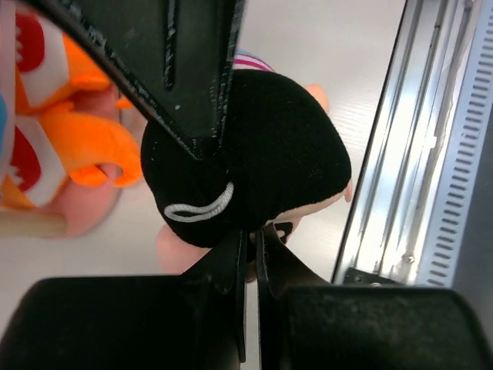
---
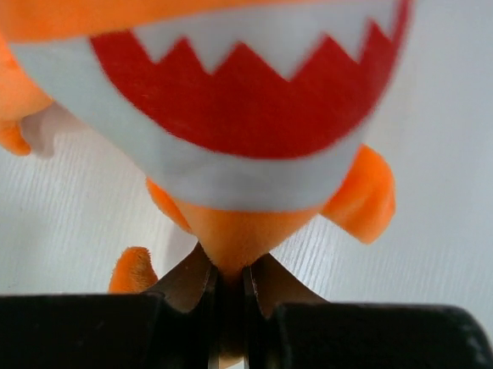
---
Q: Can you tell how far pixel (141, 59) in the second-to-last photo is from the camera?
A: I'd estimate 0.095 m.
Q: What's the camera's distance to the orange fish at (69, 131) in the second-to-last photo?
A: Maybe 0.355 m.
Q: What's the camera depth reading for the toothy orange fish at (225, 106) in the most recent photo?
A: Looks like 0.092 m.
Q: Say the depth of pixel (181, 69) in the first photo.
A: About 0.101 m from the camera.
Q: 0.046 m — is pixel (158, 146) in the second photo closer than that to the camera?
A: No.
